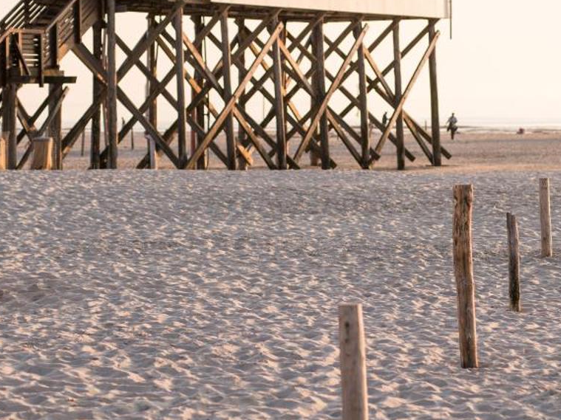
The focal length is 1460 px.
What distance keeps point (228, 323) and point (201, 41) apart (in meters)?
23.2

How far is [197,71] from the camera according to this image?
119ft

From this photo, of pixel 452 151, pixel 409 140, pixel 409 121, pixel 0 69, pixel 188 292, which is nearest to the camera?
pixel 188 292

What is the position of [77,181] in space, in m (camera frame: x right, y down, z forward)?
(-3.60, -0.52, 26.12)

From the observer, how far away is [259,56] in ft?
122

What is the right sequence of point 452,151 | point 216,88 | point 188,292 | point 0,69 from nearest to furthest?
point 188,292 → point 0,69 → point 216,88 → point 452,151

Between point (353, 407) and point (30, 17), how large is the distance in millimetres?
24959

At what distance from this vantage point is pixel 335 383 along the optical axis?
11292 millimetres

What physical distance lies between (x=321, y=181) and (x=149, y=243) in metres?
8.88

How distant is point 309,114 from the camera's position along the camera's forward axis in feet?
135

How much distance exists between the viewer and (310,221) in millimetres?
22051

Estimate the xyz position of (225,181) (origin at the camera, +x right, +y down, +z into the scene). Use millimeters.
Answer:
(-999, -519, 26852)

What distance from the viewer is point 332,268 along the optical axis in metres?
17.6

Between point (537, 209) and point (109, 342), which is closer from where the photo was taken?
point (109, 342)

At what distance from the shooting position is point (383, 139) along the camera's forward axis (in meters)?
44.0

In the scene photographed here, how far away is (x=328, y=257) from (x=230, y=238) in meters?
2.05

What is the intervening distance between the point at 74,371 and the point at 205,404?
60.6 inches

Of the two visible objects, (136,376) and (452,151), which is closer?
(136,376)

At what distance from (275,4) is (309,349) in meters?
24.0

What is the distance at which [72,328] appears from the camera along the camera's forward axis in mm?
13648

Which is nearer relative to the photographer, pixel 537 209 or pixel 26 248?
pixel 26 248

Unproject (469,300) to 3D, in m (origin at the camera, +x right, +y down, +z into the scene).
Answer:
(1.54, 0.74, 11.81)

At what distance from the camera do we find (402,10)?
1620 inches
